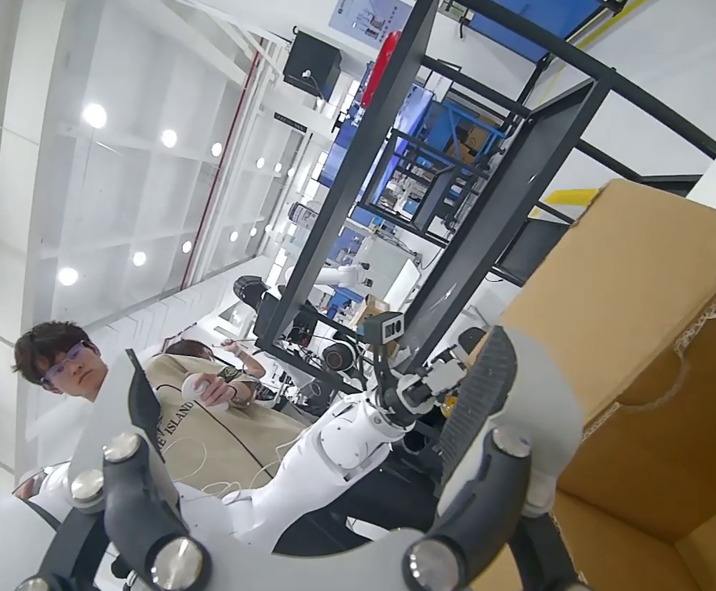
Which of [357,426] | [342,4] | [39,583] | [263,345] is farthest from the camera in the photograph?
[342,4]

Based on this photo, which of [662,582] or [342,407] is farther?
[342,407]

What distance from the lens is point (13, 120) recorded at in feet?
9.333

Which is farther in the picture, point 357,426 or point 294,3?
point 294,3

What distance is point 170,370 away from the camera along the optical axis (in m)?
0.917

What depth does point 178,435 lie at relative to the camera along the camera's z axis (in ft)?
2.606

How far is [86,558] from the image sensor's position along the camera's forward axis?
6.2cm

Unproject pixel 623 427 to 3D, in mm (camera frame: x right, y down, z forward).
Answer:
(201, 101, 268)

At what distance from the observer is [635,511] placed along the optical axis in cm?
28.3

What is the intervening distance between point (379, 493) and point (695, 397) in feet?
2.531

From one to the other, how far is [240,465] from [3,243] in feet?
13.017

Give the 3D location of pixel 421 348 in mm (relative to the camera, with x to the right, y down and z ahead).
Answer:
(132, 118, 753)

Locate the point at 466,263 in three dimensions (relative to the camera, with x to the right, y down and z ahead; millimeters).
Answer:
(228, -66, 763)

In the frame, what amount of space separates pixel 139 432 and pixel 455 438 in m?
0.080

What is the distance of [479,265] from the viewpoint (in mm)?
680

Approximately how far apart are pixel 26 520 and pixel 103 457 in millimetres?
402

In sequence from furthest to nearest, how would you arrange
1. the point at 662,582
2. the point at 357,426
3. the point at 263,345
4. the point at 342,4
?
the point at 342,4, the point at 263,345, the point at 357,426, the point at 662,582

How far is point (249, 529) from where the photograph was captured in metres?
0.515

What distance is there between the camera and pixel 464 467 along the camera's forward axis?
78 mm

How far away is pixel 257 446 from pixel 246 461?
0.052m

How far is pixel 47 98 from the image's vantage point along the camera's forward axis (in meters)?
2.824

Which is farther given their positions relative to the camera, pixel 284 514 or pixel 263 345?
pixel 263 345

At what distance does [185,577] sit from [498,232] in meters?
0.706
